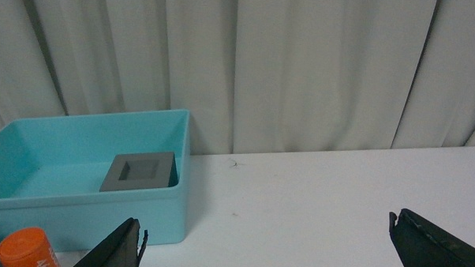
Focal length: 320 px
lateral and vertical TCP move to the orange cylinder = 0.215 m left and 0.180 m down
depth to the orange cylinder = 0.317 m
